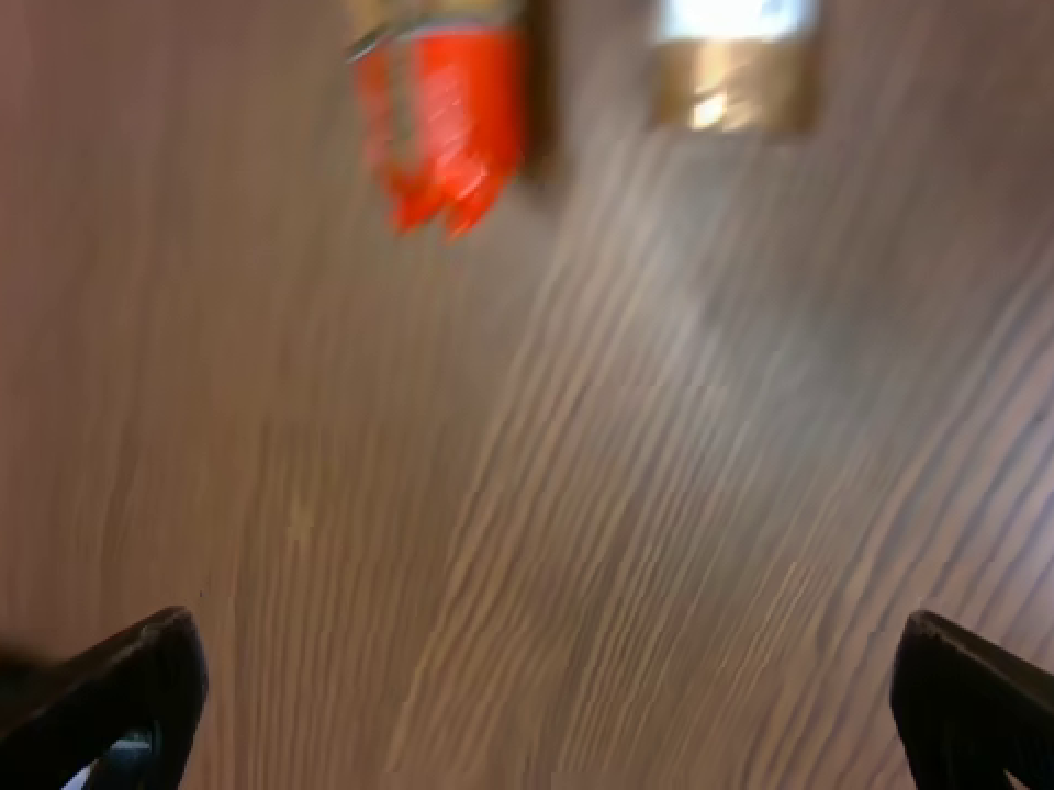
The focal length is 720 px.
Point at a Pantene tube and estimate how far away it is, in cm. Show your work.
Position in the image: (734, 44)
Edges: (655, 66), (817, 66)
Span in the image = 817 - 655 = 162 px
Physical span ≈ 5.8 cm
Depth = focal length · physical span / span in the image = 720 · 5.8 / 162 = 25.8 cm
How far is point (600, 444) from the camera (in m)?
0.313
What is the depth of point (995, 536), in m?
0.270
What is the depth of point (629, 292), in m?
0.292
